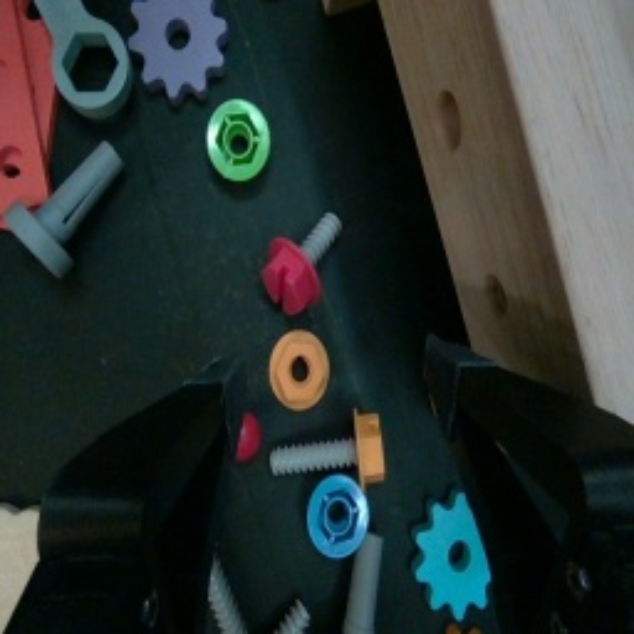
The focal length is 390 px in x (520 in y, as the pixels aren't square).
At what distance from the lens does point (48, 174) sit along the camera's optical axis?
0.685ft

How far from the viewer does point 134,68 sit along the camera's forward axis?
22.1 centimetres

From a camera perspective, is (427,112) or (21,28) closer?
(427,112)

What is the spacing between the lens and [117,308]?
21.5cm

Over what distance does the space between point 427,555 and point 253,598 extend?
0.10 metres

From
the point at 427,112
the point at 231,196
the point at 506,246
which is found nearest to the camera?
the point at 506,246

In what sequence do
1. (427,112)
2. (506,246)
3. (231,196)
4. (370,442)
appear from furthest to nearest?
(231,196), (370,442), (427,112), (506,246)

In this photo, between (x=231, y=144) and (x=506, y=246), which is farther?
(x=231, y=144)

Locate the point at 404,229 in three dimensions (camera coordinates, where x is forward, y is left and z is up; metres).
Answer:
(0.237, -0.052, 0.039)

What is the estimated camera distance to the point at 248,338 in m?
0.22

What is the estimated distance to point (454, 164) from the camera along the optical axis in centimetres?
15.2

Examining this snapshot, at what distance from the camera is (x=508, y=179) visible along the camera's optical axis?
0.12 m

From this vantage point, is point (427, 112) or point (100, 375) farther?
point (100, 375)

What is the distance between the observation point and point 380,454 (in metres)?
0.20

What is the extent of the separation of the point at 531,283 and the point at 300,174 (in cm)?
14.3

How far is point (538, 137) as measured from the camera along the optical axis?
4.25 inches

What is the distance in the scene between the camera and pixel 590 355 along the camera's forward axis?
0.11 meters

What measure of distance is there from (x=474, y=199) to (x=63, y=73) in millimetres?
208

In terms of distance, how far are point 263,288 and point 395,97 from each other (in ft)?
0.39

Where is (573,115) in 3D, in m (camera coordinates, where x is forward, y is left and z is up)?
(0.109, -0.072, 0.043)

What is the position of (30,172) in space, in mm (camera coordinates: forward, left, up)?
(203, 152, 57)

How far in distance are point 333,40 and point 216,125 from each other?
8.4 cm

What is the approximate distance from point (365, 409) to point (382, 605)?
0.09 m
